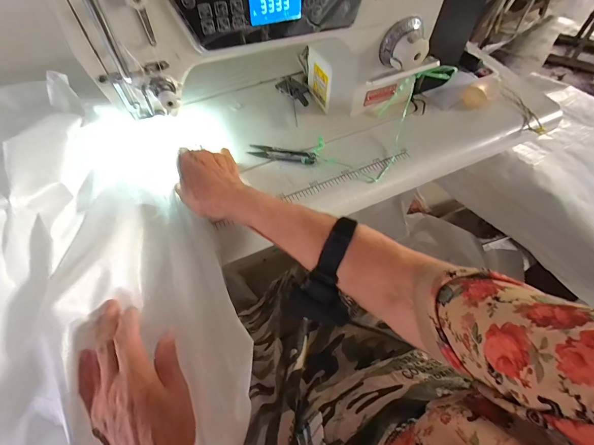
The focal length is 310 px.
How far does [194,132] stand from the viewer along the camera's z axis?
1.518 feet

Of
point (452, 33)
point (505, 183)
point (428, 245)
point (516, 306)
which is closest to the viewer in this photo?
point (516, 306)

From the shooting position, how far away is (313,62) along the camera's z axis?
46.5 centimetres

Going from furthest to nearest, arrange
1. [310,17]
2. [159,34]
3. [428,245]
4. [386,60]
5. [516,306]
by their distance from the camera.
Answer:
1. [428,245]
2. [386,60]
3. [310,17]
4. [159,34]
5. [516,306]

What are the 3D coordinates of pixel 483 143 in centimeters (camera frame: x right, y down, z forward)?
(28.1, -11.9, 46.8)

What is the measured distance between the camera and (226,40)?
0.329 m

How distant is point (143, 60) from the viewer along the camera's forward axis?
31.3 centimetres

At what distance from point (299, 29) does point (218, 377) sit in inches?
15.12

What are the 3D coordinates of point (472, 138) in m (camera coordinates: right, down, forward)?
(0.266, -0.127, 0.470)

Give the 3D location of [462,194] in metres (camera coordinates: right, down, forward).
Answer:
(0.356, -0.059, 0.668)

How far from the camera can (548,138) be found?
63.6 cm

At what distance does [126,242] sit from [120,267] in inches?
1.07

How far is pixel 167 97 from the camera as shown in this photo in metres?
0.322

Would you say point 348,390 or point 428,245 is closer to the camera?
point 348,390

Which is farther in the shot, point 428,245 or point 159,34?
point 428,245

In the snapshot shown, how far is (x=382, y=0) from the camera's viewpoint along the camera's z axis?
1.174 feet

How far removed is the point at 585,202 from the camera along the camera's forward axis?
556 mm

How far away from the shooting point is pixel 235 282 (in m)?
0.896

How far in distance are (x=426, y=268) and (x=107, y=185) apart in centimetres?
35.4

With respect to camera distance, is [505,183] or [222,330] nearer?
[222,330]

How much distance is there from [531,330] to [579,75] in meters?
1.031

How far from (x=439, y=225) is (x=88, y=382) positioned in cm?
84.9

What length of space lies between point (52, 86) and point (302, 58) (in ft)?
1.169
